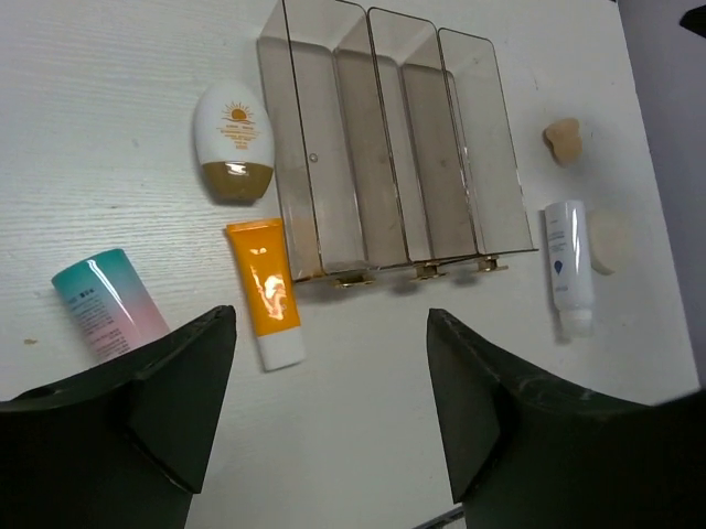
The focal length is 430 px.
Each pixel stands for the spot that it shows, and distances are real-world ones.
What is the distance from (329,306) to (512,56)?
0.428 m

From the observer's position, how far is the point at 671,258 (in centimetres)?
68.9

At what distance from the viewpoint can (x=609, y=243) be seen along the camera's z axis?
60.2 cm

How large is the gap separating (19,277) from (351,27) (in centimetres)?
32.4

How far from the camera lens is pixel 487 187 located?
47.3 centimetres

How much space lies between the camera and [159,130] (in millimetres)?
325

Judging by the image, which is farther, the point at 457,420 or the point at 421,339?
the point at 421,339

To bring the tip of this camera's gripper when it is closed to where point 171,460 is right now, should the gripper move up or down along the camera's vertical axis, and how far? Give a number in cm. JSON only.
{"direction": "down", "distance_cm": 2.7}

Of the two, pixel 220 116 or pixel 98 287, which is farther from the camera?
pixel 220 116

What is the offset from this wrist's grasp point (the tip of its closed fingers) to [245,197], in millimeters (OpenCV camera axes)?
(-72, -72, 187)

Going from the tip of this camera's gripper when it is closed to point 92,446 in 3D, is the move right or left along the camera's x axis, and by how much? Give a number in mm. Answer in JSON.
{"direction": "left", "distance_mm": 34}

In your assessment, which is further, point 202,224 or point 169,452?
point 202,224

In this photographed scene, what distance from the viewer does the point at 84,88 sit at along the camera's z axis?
0.999 feet

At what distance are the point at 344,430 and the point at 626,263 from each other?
50.0cm

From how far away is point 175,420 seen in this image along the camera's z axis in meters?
0.099

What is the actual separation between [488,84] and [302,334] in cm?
32.4

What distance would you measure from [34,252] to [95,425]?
26.6cm

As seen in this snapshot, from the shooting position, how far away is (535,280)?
1.692ft

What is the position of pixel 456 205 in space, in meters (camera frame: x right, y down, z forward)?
(0.120, -0.068, 0.468)

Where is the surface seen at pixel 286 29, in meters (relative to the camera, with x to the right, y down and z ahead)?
(-0.044, -0.181, 0.324)

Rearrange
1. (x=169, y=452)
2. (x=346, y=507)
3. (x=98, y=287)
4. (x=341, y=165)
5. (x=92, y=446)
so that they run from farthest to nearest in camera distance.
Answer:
(x=341, y=165), (x=346, y=507), (x=98, y=287), (x=169, y=452), (x=92, y=446)

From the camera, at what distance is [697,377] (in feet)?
2.208

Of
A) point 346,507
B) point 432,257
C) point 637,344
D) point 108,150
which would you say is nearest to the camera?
point 108,150

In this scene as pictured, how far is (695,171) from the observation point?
0.693 meters

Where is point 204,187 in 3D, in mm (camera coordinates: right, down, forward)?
(-109, -63, 337)

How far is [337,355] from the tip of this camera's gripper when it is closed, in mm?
230

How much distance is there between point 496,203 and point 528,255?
0.094m
